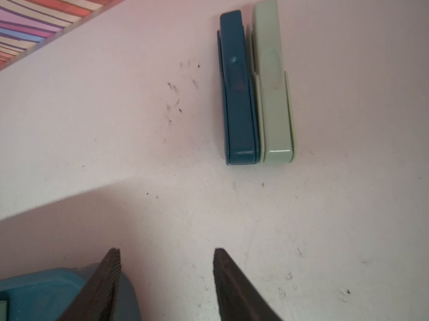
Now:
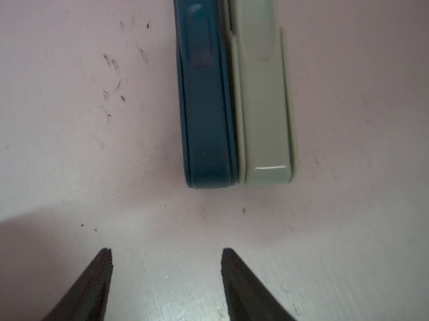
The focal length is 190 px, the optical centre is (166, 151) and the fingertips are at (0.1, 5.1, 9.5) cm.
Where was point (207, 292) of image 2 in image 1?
[236, 240]
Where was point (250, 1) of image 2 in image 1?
[266, 57]
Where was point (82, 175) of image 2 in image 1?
[149, 160]
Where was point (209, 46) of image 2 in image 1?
[242, 80]
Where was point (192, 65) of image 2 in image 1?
[232, 91]
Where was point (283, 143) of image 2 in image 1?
[287, 137]
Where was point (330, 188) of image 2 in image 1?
[320, 171]
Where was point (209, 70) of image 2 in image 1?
[242, 94]
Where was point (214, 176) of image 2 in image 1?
[244, 157]
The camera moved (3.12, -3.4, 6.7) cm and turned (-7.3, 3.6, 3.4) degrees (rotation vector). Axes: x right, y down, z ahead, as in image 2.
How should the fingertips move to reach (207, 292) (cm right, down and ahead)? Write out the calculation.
Same point in image 1: (236, 240)
Lens distortion: small
Without the rotation = (236, 240) rotated by (7.3, -3.6, -3.4) degrees = (224, 207)
Disparity in y = 207 − 292 = -85 px
Pixels from centre = 207 − 151 = 56 px
Depth = (focal length × move down − pixels from centre × move ahead) / disparity = (190 × (-3.4) − 56 × 6.7) / (-85) = (-646 − 375.2) / (-85) = -1021.2 / (-85) = 12.0 cm
Right of the camera ≈ 2.6 cm
Down from the camera ≈ 8.3 cm
From the fingertips = (right, down, depth) − fingertips = (2.6, 8.3, 12.0) − (0.1, 5.1, 9.5) = (2.5, 3.2, 2.5) cm
Between the fingers? no
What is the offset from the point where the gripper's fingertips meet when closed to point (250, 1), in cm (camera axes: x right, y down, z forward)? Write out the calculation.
Same point in image 1: (266, 57)
Lens distortion: small, but non-square pixels can throw off triangulation
Depth ≈ 9.4 cm
Right of the camera ≈ 4.1 cm
Down from the camera ≈ -6.9 cm
From the fingertips = (right, down, depth) − fingertips = (4.1, -6.9, 9.4) − (0.1, 5.1, 9.5) = (4.0, -12.0, -0.1) cm
Between the fingers? no
